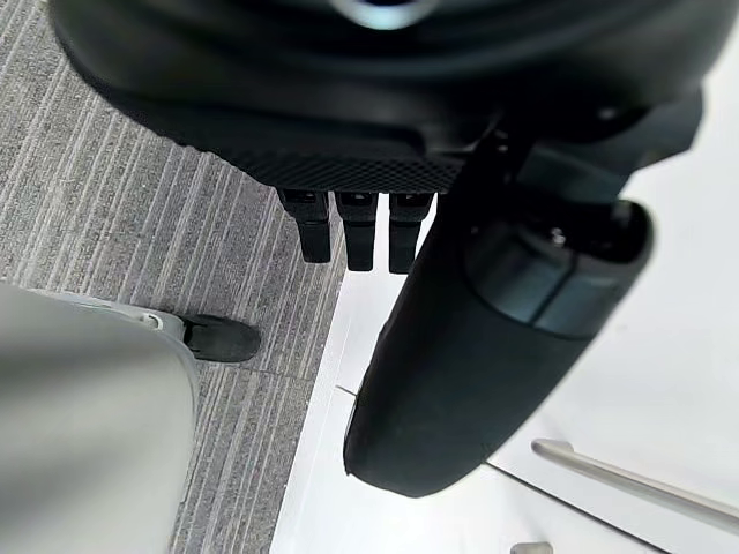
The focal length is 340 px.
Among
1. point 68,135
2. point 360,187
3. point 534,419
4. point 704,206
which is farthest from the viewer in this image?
point 68,135

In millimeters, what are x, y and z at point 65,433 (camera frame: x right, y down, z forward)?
(-90, 39, 95)

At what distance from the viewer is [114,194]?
0.507 metres

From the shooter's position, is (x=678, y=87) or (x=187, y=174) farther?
(x=187, y=174)

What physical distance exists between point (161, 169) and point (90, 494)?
0.577m

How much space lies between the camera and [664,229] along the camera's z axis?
0.195 meters

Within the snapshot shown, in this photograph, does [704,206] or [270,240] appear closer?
[704,206]

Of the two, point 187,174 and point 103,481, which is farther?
point 187,174

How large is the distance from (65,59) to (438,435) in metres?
0.739

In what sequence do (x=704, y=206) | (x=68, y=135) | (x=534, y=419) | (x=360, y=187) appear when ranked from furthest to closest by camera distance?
(x=68, y=135)
(x=534, y=419)
(x=704, y=206)
(x=360, y=187)

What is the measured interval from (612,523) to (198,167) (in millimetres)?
644

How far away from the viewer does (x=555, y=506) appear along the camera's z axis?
0.202 meters

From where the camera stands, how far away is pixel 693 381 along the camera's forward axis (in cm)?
16.5

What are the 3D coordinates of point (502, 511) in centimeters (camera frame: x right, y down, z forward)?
(7.9, 14.7, 23.1)

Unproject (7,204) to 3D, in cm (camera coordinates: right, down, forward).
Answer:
(-51.9, -12.1, 46.0)

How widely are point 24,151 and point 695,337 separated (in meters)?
0.757

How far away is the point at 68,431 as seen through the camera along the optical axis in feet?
0.315

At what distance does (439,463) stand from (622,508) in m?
0.169

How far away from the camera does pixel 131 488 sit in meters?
0.090

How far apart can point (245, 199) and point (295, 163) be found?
1.853 feet

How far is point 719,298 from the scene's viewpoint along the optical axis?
0.542ft

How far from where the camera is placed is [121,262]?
0.508m

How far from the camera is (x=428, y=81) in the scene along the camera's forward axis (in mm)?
42
